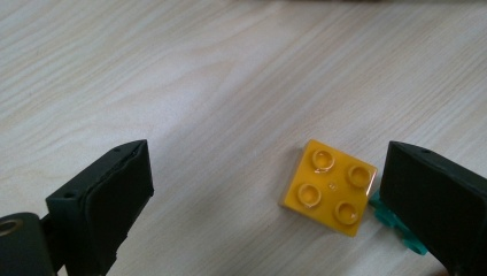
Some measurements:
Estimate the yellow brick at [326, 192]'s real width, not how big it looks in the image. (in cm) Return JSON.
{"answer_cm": 3.1}
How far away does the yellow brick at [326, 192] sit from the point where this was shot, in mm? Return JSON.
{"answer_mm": 104}
